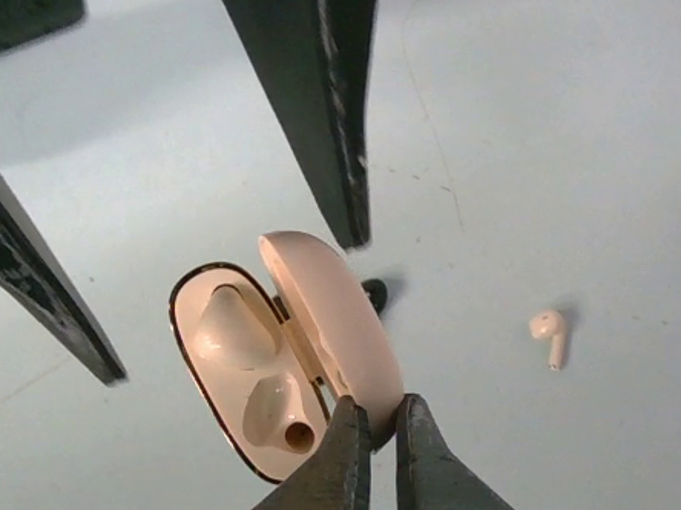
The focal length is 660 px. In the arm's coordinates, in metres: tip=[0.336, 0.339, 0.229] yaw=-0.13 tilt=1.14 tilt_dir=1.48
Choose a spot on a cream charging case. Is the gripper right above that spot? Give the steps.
Cream charging case: at (263, 348)
Going straight down, the gripper lands at: (423, 467)
Offset right in the picture: about -0.027 m
Offset up in the picture: about 0.013 m
Picture right, in the arm's axes = (cos(yaw), sin(yaw)) = (cos(-0.13), sin(-0.13)) = (0.992, -0.130)
Picture up, in the arm's axes = (-sin(yaw), cos(yaw)) = (0.130, 0.992)
Move = offset right * picture right + offset up * picture up = -0.027 * (0.992, -0.130) + 0.013 * (0.130, 0.992) = (-0.025, 0.016) m
Target = tip + move = (0.336, 0.339) + (-0.025, 0.016) = (0.311, 0.355) m
Length of the move = sqrt((-0.025)^2 + 0.016^2) = 0.030 m
Lined up (within 0.02 m)? 0.030 >= 0.02, so no
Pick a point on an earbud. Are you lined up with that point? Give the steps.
Earbud: at (548, 325)
Going straight down, the gripper lands at: (423, 467)
Offset right in the picture: about 0.067 m
Offset up in the picture: about 0.073 m
Picture right, in the arm's axes = (cos(yaw), sin(yaw)) = (cos(-0.13), sin(-0.13)) = (0.992, -0.130)
Picture up, in the arm's axes = (-sin(yaw), cos(yaw)) = (0.130, 0.992)
Move = offset right * picture right + offset up * picture up = 0.067 * (0.992, -0.130) + 0.073 * (0.130, 0.992) = (0.076, 0.064) m
Target = tip + move = (0.336, 0.339) + (0.076, 0.064) = (0.412, 0.403) m
Length of the move = sqrt(0.076^2 + 0.064^2) = 0.099 m
Lined up (within 0.02 m)? 0.099 >= 0.02, so no
